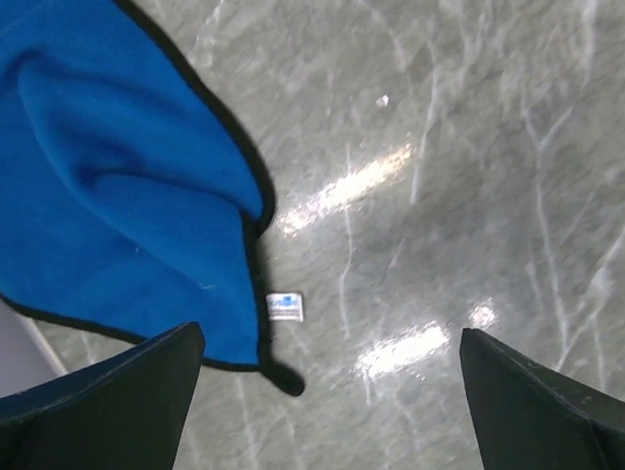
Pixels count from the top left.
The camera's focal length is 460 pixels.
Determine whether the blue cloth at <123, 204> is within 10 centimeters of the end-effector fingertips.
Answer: nope
